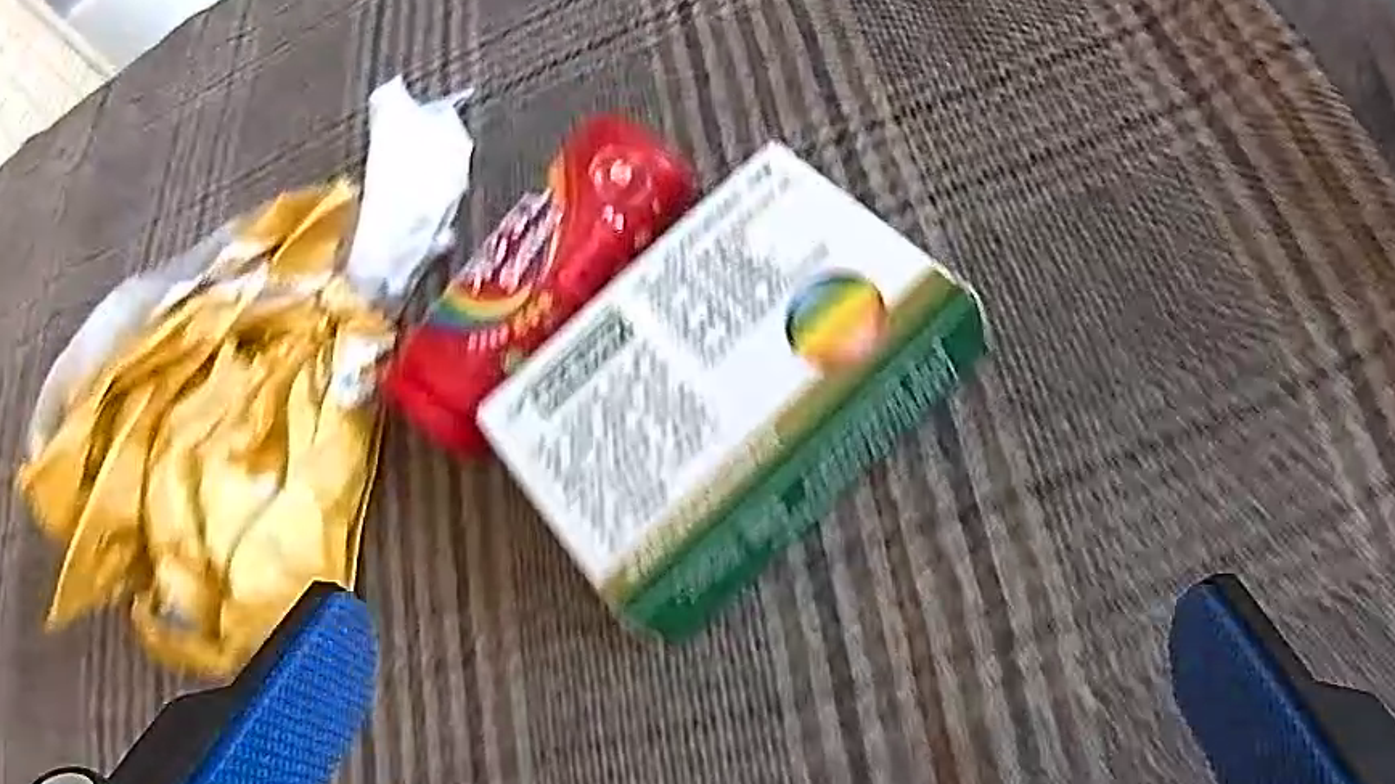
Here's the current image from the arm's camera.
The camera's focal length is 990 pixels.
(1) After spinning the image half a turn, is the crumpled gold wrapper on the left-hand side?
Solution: no
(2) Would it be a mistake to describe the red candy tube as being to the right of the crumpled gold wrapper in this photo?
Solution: no
